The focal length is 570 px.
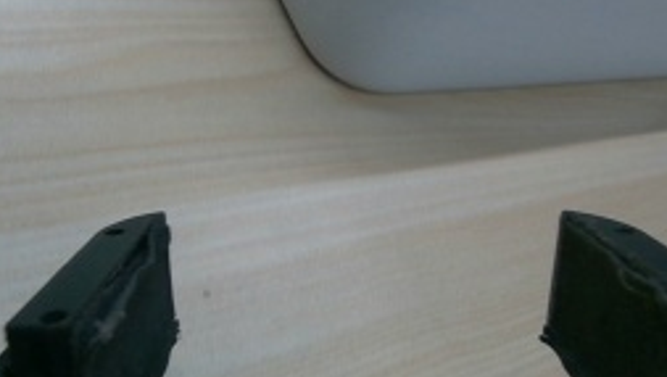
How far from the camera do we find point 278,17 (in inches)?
8.48

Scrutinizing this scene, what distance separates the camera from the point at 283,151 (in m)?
0.182

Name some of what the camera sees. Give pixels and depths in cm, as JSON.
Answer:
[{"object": "box", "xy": [552, 1], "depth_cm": 19.4}]

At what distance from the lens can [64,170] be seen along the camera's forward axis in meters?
0.146

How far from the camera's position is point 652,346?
0.075m

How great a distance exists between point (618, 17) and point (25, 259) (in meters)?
0.220

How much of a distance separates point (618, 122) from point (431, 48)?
0.470 feet

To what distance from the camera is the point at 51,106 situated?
0.154m

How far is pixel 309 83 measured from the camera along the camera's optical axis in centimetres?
20.4

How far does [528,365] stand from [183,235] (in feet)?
0.374

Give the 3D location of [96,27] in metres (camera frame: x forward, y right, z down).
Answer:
(0.175, -0.073, -0.049)

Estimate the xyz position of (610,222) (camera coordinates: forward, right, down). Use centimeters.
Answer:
(9.3, 4.4, 0.6)

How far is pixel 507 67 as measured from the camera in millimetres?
229

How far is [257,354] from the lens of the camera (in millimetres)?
143

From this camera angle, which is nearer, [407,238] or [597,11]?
[407,238]

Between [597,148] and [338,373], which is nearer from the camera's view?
[338,373]

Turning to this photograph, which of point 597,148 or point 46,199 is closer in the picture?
point 46,199

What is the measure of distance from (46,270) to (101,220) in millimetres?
19
